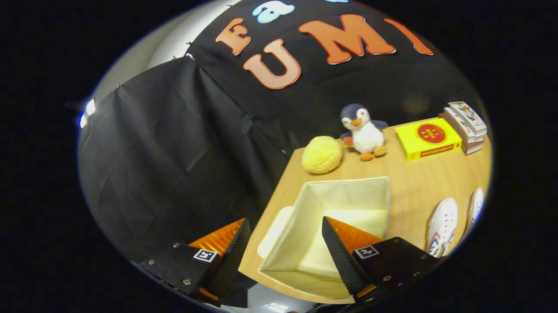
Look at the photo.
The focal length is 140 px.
depth check: the surface at (252, 190) vs the surface at (339, 204), which is farther
A. the surface at (339, 204)
B. the surface at (252, 190)
B. the surface at (252, 190)

Which has more distance from the camera: the surface at (287, 210) or the surface at (391, 222)?
A. the surface at (391, 222)
B. the surface at (287, 210)
B. the surface at (287, 210)

How far is the surface at (339, 204) located from the surface at (211, 101)?
A. 2214mm
B. 1459mm
C. 961mm
D. 633mm
C. 961mm

How far do you reckon the surface at (252, 190) is from the surface at (287, 210)?
A. 857mm
B. 538mm
C. 337mm
B. 538mm

Give me the range from the camera to the surface at (254, 132).
A. 1627mm
B. 975mm
B. 975mm

Which one's further back, the surface at (211, 101) or the surface at (197, 208)?
A. the surface at (197, 208)
B. the surface at (211, 101)
B. the surface at (211, 101)

Estimate the true distance between the surface at (197, 208) and the surface at (254, 132).
A. 682mm
B. 345mm
A. 682mm

